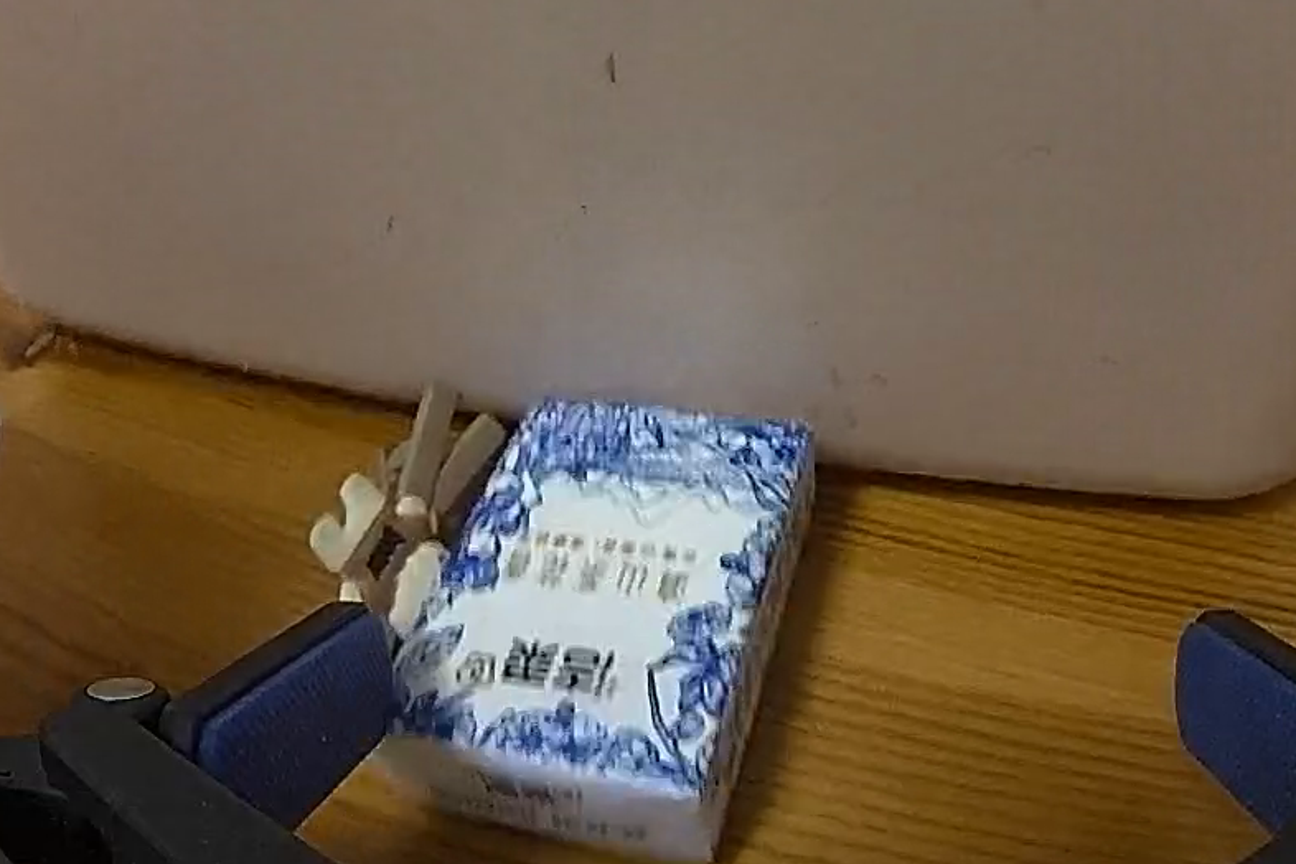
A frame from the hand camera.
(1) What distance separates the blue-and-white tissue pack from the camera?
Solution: 15 cm, roughly.
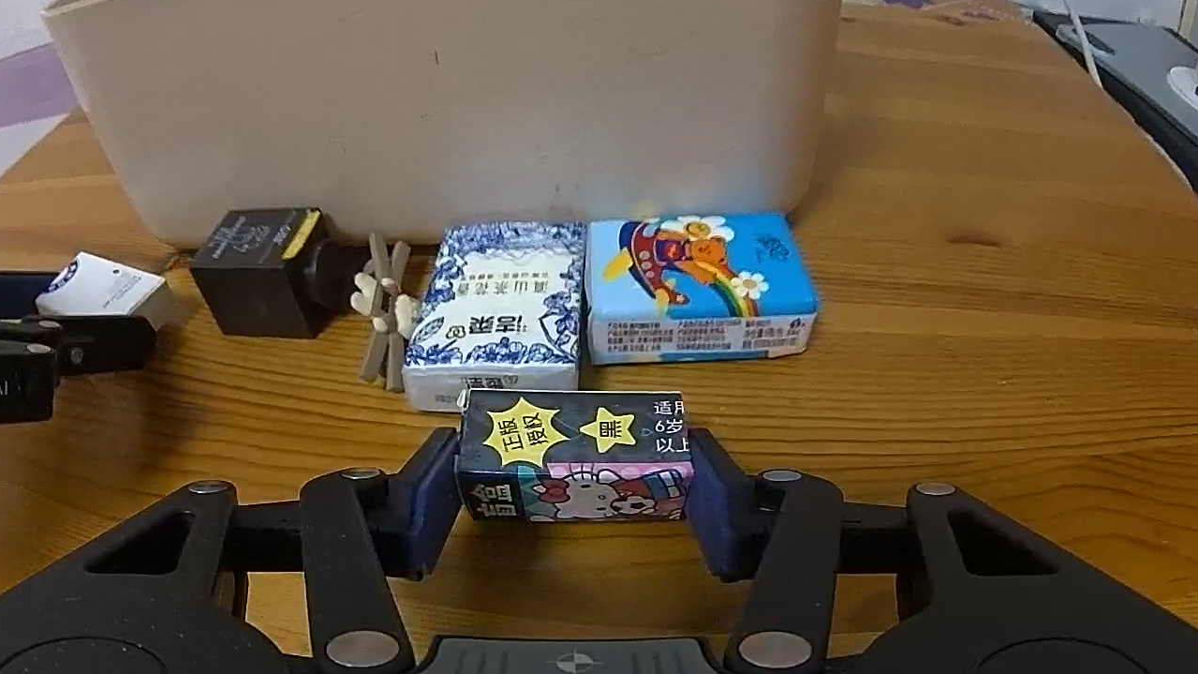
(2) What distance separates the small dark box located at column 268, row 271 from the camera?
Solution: 20 cm, roughly.
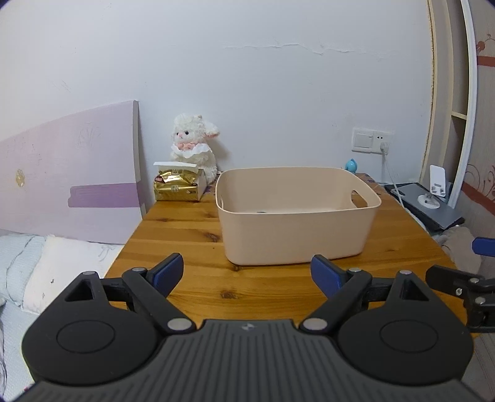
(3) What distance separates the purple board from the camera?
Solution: 73 cm, roughly.
